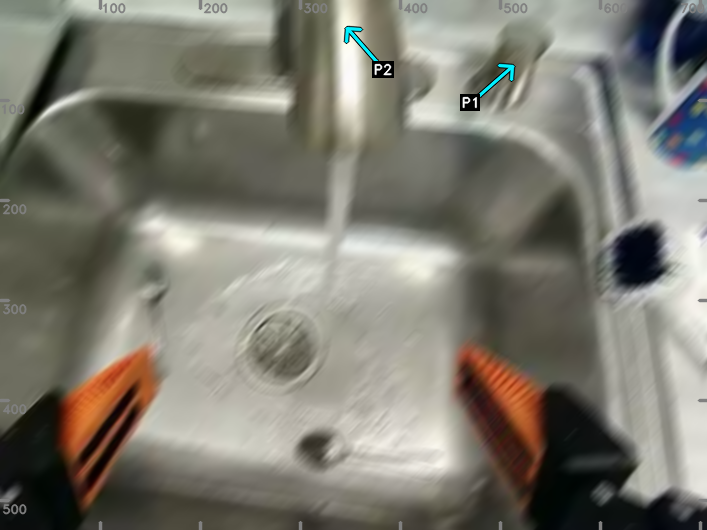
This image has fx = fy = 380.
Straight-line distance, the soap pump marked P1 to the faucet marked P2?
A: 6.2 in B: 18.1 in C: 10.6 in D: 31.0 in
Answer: C: 10.6 in
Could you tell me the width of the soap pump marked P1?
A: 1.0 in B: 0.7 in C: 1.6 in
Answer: C: 1.6 in
